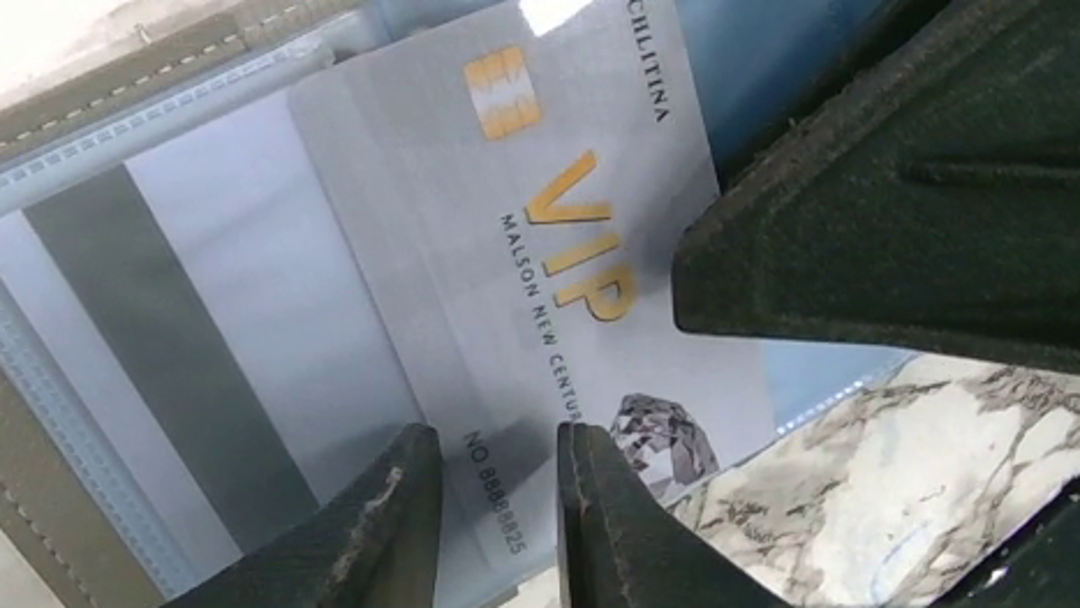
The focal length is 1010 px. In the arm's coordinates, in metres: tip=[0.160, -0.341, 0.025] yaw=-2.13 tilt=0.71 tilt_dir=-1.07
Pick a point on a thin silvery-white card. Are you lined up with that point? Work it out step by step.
Thin silvery-white card: pixel (502, 139)
Spot straight below the gripper: (486, 429)
Error right in the picture ~ 0.002 m
Error up in the picture ~ 0.044 m
Picture right, in the arm's axes = (cos(yaw), sin(yaw)) = (cos(-2.13), sin(-2.13)) = (-0.531, -0.848)
Picture up, in the arm's axes = (-sin(yaw), cos(yaw)) = (0.848, -0.531)
Move = error right * picture right + error up * picture up = 0.002 * (-0.531, -0.848) + 0.044 * (0.848, -0.531) = (0.036, -0.025) m
Goal = tip + move = (0.160, -0.341) + (0.036, -0.025) = (0.196, -0.366) m
Distance to move = sqrt(0.036**2 + (-0.025)**2) = 0.044 m
Lined up (within 0.02 m)? 0.044 >= 0.02, so no
